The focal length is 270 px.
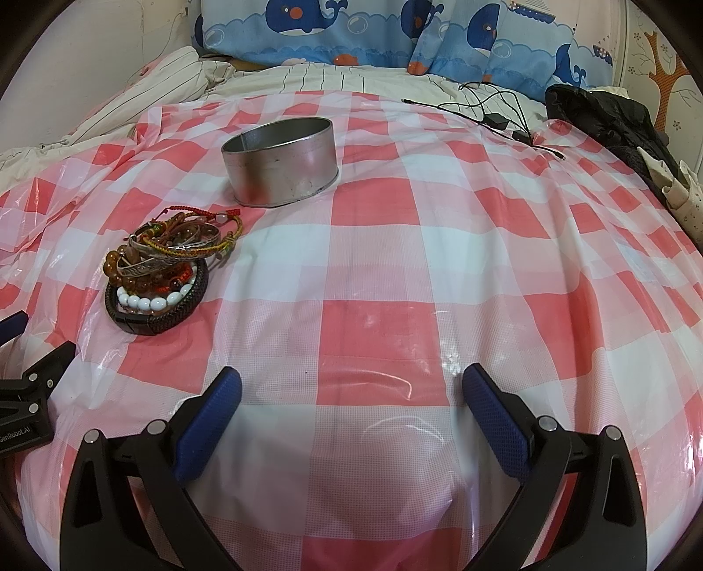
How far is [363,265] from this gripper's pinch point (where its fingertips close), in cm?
5.6

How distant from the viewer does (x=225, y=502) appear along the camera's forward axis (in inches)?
2.64

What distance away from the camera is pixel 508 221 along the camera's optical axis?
171 mm

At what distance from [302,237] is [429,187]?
105 mm

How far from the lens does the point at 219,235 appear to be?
0.522 ft

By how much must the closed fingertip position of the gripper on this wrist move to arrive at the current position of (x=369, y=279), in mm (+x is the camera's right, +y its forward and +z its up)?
(7, 12, 44)

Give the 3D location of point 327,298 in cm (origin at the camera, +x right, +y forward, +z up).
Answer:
(-1.3, 13.4, -0.2)

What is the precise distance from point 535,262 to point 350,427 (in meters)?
0.148

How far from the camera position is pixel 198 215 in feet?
0.572

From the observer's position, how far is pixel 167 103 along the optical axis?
0.451 meters

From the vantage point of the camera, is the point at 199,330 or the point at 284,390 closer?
the point at 284,390

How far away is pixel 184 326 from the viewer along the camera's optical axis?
122 mm

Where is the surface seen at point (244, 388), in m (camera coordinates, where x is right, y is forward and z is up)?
(-0.044, 0.100, -0.038)

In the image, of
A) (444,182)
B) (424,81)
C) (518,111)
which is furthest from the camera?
(424,81)

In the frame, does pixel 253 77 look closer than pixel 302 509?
No

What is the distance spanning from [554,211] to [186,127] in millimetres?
572

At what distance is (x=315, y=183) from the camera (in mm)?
199

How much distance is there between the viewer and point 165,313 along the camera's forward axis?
0.396ft

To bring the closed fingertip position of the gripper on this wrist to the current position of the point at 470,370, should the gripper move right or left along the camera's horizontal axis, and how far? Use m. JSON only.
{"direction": "right", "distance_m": 0.048}

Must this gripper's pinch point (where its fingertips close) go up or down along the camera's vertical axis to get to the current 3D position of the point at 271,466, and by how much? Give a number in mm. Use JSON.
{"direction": "down", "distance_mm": 25}

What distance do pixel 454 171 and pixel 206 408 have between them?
0.244m

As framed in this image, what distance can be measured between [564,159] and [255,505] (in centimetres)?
60.3

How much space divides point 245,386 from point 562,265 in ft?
0.657

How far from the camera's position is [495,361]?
10.7cm

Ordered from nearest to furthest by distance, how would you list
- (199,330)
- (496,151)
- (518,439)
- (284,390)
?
(518,439), (284,390), (199,330), (496,151)

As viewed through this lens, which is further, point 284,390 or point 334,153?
point 334,153

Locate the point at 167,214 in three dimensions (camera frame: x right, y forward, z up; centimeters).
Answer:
(-16.2, 18.7, 7.0)
